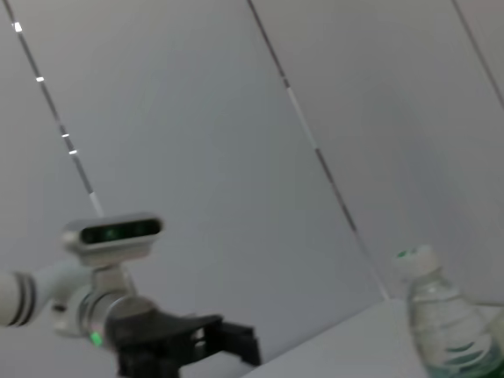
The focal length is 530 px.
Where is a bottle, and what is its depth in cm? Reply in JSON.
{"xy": [442, 317], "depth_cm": 41.0}
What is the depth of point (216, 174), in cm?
91.2
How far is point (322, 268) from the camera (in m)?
0.934
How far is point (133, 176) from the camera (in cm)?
88.5
